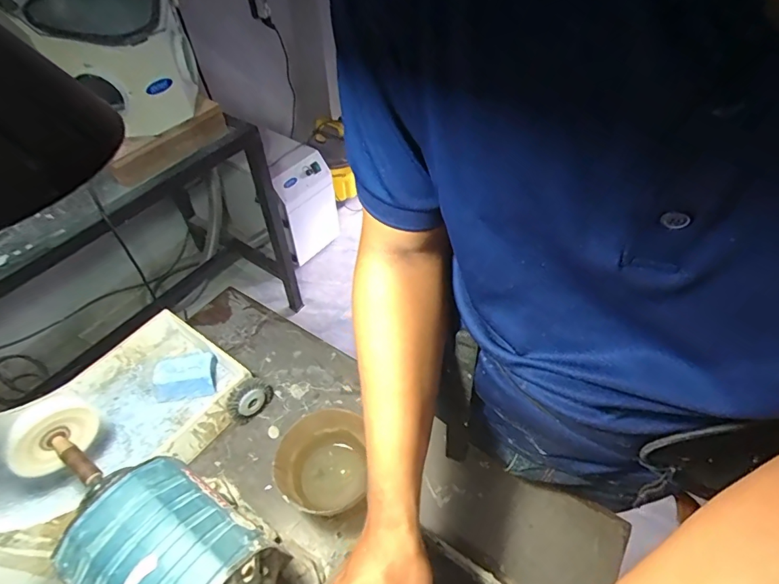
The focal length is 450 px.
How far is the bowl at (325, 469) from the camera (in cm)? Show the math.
Edge pixels: (321, 409), (321, 516)
Physical size ~ 13.4 cm
Size in the image = 516 - 409 = 107 px
Distance = focal length * physical size / size in the image = 450 * 13.4 / 107 = 56.4 cm
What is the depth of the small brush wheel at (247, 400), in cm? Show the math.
Edge pixels: (267, 383), (232, 418)
Physical size ~ 6.9 cm
Size in the image = sqrt((267 - 232)**2 + (418 - 383)**2) = 49 px
Distance = focal length * physical size / size in the image = 450 * 6.9 / 49 = 63.4 cm
